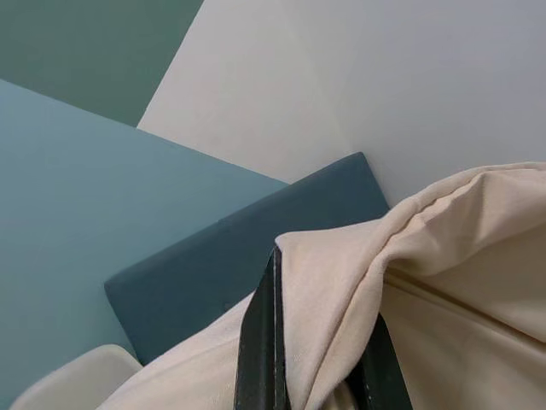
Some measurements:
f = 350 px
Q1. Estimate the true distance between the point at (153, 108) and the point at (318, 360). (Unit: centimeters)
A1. That's roughly 93.9 centimeters.

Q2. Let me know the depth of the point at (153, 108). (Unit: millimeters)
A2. It's 902 millimeters away.

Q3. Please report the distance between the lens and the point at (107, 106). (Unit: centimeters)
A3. 86.7 centimeters or so.

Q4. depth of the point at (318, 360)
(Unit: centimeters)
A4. Maybe 6.5 centimeters.

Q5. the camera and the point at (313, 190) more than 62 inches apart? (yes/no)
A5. no

